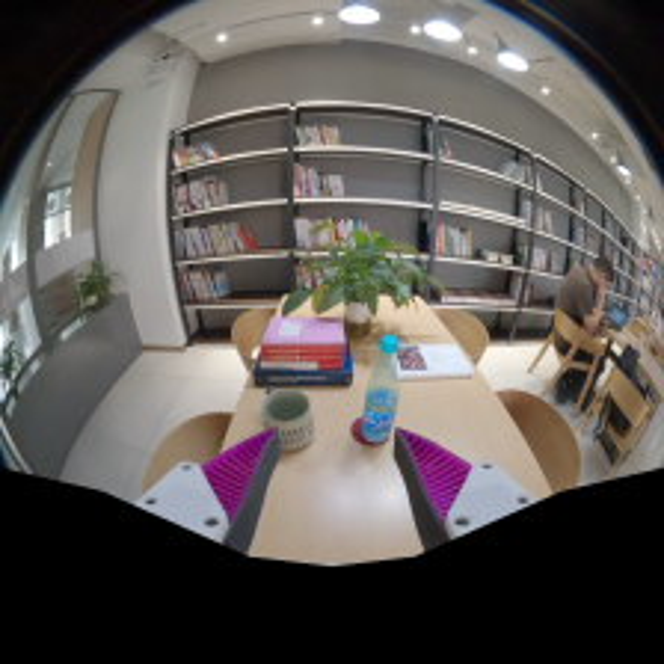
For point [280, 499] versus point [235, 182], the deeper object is point [235, 182].
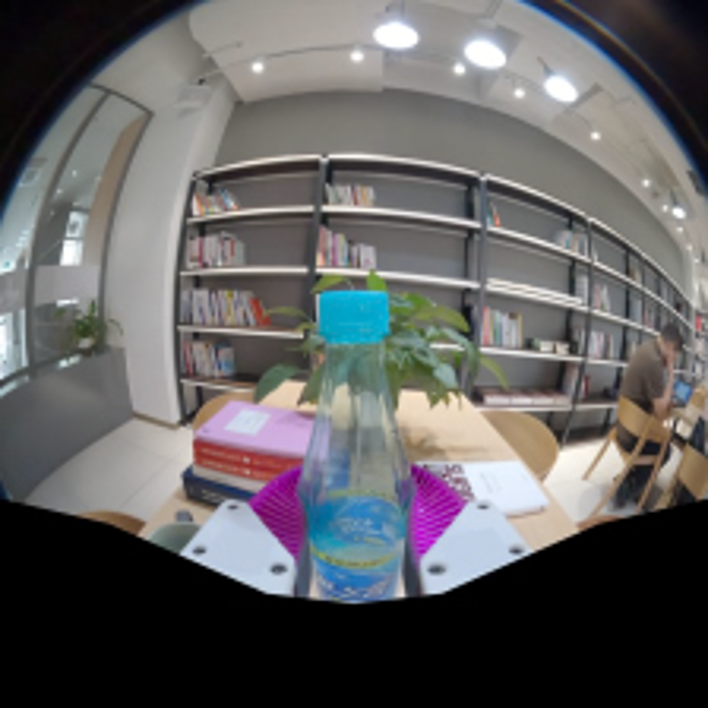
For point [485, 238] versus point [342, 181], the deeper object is point [342, 181].
